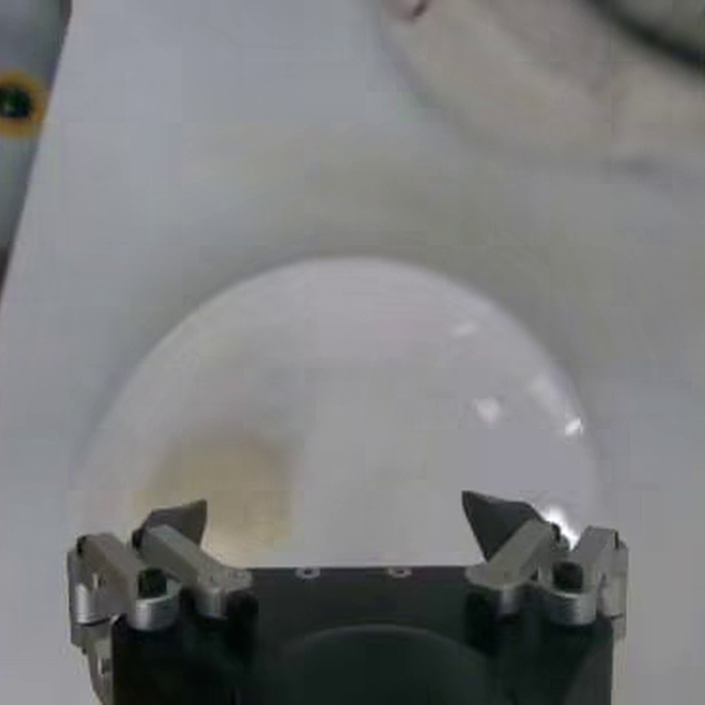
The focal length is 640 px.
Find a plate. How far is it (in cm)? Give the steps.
Location: (343, 386)
Opposite edges: (108, 412), (581, 412)
Size in the image = 581 - 108 = 473 px
True size ~ 28.2 cm
Distance = focal length * true size / size in the image = 640 * 28.2 / 473 = 38.2 cm
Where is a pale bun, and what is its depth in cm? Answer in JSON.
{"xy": [217, 476], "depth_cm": 37.0}
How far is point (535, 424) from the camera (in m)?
0.394
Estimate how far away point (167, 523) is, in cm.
18.9
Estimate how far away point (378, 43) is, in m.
0.393
